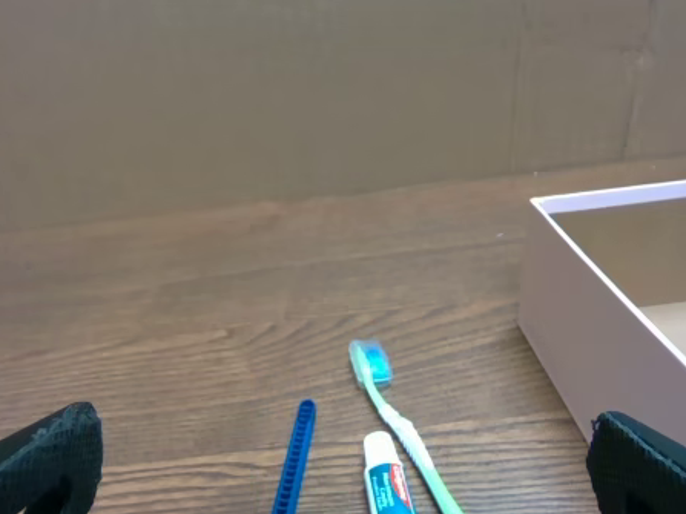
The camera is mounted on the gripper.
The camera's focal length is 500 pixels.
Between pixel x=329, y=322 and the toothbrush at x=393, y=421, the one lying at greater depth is pixel x=329, y=322.
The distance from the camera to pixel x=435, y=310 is 395mm.
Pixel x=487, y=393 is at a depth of 318mm.
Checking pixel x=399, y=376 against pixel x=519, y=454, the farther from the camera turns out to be pixel x=399, y=376.
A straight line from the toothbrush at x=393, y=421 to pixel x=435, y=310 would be 124mm long.
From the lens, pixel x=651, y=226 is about 331mm away.
